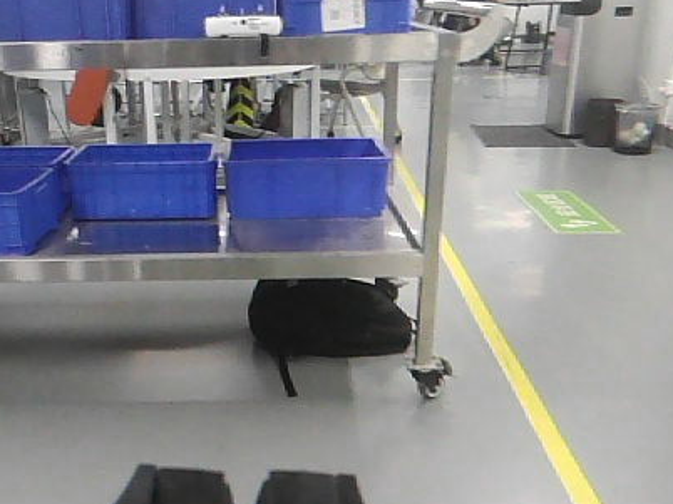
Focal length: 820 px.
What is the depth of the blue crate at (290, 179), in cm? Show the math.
Real size ≈ 45.4 cm
Endpoints: (228, 179), (387, 179)
Size in the image = 387 - 228 = 159 px
Depth = focal length · real size / size in the image = 820 · 45.4 / 159 = 234.1 cm
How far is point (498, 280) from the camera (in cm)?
296.5
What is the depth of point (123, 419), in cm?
208.9
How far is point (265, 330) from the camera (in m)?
2.41
